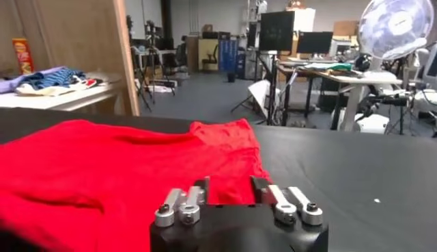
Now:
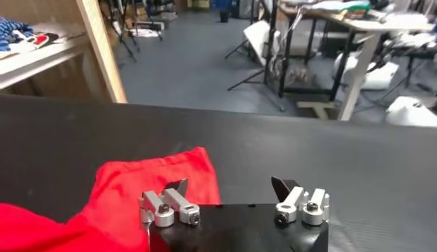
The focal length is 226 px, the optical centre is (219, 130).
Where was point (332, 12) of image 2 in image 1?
[320, 70]
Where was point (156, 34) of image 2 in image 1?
[170, 90]
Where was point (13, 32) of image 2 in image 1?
[73, 76]
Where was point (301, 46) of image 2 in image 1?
[300, 101]
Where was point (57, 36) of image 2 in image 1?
[102, 81]
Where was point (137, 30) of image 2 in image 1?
[154, 86]
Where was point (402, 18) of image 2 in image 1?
[376, 75]
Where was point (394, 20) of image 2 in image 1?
[370, 76]
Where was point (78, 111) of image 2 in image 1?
[127, 120]
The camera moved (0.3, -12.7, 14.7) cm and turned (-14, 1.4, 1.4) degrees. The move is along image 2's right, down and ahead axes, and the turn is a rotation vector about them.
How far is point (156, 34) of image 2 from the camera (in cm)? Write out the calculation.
In image 1: (170, 90)
Lens distortion: small
Corrected for the turn = (170, 90) rotated by (14, -1.4, -1.4) degrees = (158, 30)
Shift in y = 30 − 34 = -4 px, too small to triangulate
Depth by eye ≈ 418.4 cm
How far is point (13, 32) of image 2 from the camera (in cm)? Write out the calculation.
In image 1: (73, 76)
Lens distortion: small
Corrected for the turn = (73, 76) rotated by (14, -1.4, -1.4) degrees = (48, 15)
Shift in x = 48 − 13 = 35 px
Pixels from centre = 48 − 219 = -171 px
Depth = (focal length × move right − pixels from centre × move ahead) / shift = (226 × 0.3 − (-171) × 14.7) / 35 = (67.8 − (-2513.7)) / 35 = 2581.5 / 35 = 73.8 cm
